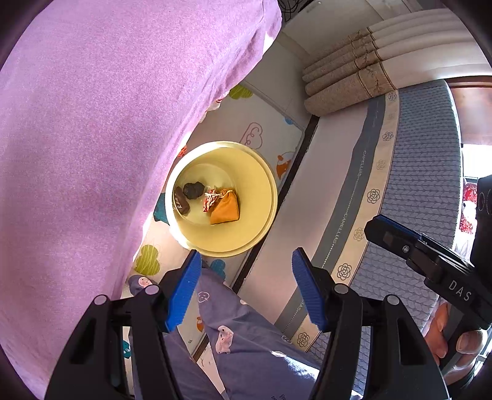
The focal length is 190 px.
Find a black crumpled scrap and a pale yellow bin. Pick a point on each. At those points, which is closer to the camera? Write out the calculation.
Black crumpled scrap: at (193, 191), depth ≈ 64.0 cm
Pale yellow bin: at (249, 167), depth ≈ 54.3 cm
Compare the depths: 54.3 < 64.0
Closer: pale yellow bin
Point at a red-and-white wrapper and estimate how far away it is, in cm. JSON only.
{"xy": [211, 200], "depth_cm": 66.3}
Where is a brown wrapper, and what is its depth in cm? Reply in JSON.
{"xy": [181, 203], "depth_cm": 64.0}
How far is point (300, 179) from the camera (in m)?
0.729
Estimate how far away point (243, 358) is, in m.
0.249
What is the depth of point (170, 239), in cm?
66.1
